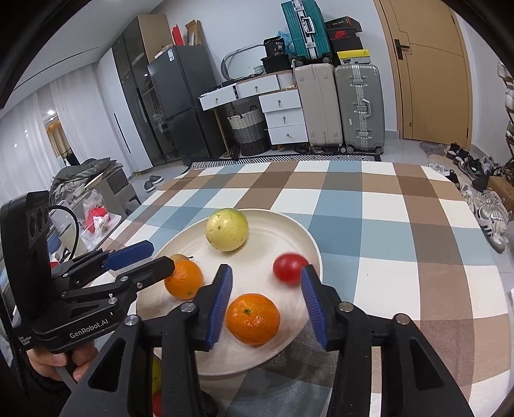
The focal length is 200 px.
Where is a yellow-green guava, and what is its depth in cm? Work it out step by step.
Position in the image: (226, 228)
Opposite edges: (205, 229), (249, 229)
Apparent span = 249 - 205 = 44 px
Actual span: about 5.4 cm
Depth = focal length * actual span / apparent span = 200 * 5.4 / 44 = 24.5 cm
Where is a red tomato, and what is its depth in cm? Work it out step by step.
Position in the image: (288, 268)
Opposite edges: (282, 282), (296, 252)
Apparent span = sqrt((296 - 282)^2 + (282 - 252)^2) = 33 px
Actual span: about 3.2 cm
Depth = focal length * actual span / apparent span = 200 * 3.2 / 33 = 19.4 cm
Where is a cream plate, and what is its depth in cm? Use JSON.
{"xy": [298, 231], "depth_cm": 22.3}
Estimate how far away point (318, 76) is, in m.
1.27
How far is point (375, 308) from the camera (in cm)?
15.1
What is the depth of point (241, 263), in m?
0.23
